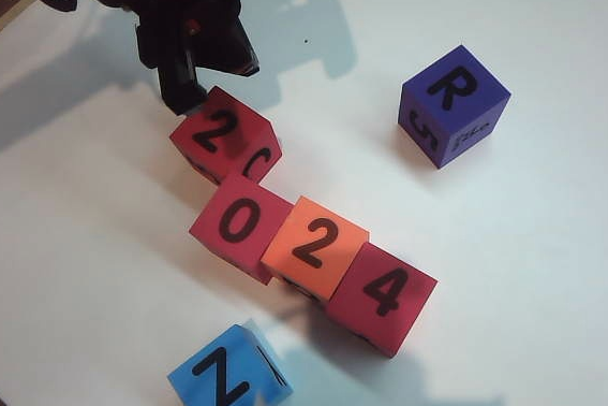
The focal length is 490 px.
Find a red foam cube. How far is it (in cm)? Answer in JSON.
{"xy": [382, 293], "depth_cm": 29.2}
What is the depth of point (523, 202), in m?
0.352
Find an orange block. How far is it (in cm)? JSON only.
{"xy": [315, 245], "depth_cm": 30.3}
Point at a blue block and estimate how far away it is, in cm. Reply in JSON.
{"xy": [454, 102], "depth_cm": 32.3}
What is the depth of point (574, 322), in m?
0.326
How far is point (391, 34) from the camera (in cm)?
40.0
